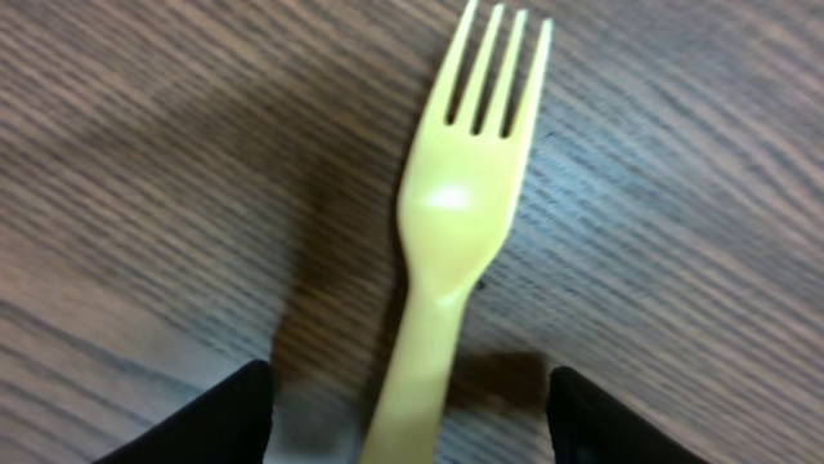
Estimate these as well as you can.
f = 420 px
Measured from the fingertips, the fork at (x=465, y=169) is 5cm away.
